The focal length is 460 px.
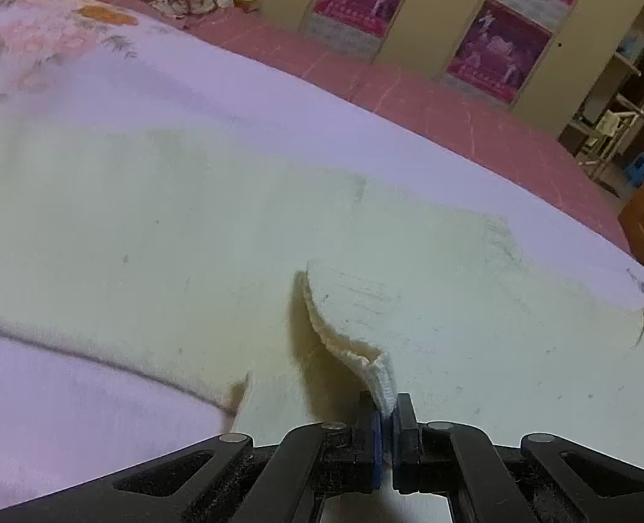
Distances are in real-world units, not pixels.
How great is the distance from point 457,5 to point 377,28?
1.408ft

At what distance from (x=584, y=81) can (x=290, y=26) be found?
1617 mm

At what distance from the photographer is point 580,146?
107.50 inches

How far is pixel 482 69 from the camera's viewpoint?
2.208 meters

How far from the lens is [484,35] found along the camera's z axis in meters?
2.103

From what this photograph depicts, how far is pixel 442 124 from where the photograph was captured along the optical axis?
1.308m

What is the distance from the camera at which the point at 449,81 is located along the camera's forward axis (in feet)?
7.481

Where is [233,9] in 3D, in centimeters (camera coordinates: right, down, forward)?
(-42.5, -111.3, 182.4)

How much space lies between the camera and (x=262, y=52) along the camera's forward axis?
1.418 m

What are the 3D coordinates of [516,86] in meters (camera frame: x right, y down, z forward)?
(1.012, -0.965, 2.220)

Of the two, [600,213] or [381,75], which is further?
[381,75]

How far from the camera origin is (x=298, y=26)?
2243 mm

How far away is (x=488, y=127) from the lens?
1504mm

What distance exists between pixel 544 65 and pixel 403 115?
1.458 m

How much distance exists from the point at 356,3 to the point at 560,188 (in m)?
1.493

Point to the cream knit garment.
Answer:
(168, 213)
